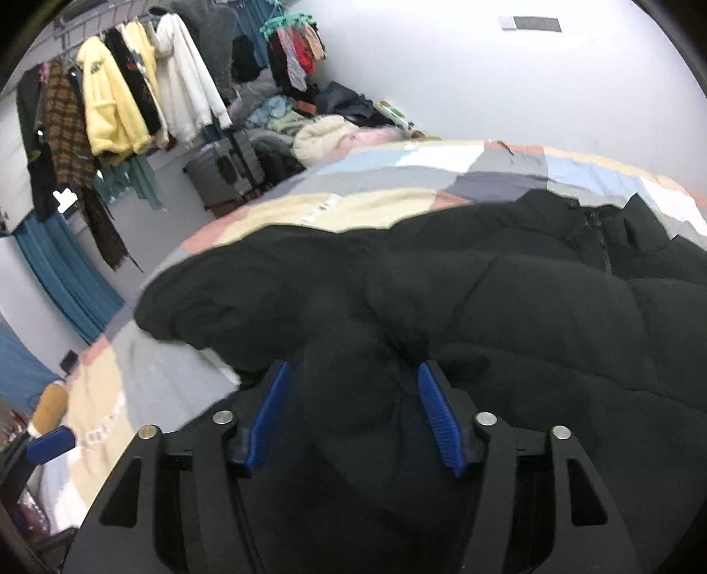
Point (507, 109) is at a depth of 1060mm.
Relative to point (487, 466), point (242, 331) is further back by 180mm.
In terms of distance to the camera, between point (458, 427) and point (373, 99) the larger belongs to point (373, 99).
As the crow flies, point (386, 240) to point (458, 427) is 253mm.
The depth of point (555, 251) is 211mm.
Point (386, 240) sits 304mm from the camera.
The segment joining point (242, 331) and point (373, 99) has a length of 1842mm.
